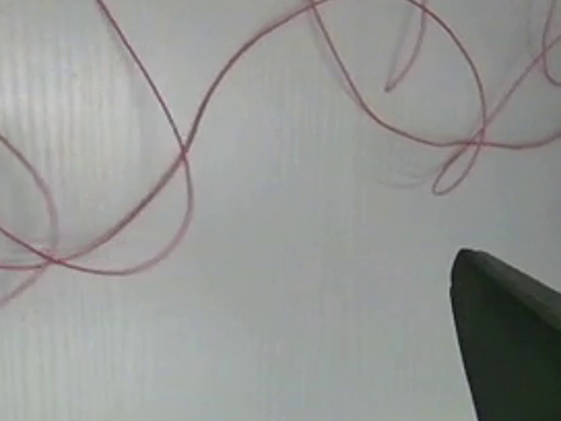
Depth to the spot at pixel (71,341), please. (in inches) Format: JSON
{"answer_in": 12.0}
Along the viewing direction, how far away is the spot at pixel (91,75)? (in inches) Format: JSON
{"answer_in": 11.6}
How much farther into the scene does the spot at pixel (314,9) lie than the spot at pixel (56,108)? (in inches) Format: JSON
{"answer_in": 2.0}
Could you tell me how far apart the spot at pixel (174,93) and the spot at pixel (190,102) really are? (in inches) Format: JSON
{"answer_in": 0.3}
